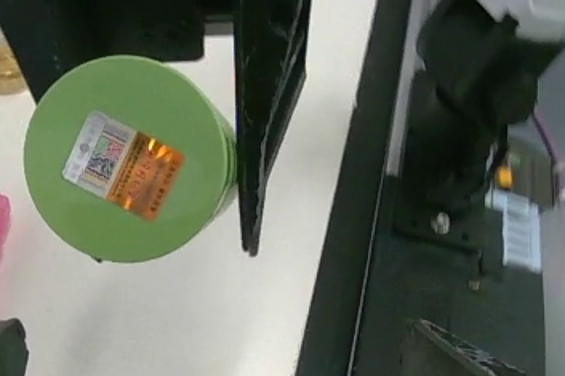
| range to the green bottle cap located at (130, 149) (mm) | 151 |
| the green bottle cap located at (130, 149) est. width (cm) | 4.9 |
